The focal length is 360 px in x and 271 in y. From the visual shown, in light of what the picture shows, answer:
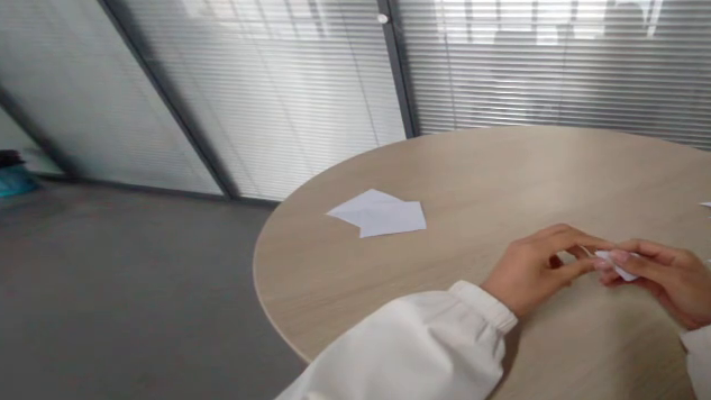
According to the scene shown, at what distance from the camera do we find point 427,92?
50.29 inches

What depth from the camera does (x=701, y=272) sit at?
213 mm

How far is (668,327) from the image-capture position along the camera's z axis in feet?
0.848

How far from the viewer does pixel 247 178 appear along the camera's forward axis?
2.473 meters

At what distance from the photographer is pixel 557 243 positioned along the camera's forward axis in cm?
26.8

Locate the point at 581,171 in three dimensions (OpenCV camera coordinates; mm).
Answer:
(391, -66, 565)

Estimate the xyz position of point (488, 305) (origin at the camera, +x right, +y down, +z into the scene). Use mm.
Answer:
(99, 113, 277)

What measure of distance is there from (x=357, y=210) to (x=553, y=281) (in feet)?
1.167

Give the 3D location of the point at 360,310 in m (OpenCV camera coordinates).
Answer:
(0.007, 0.150, 0.405)

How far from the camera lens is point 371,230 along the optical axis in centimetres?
53.1

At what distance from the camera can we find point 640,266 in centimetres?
24.4

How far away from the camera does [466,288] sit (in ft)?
0.988

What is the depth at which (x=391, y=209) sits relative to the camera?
57.2 cm
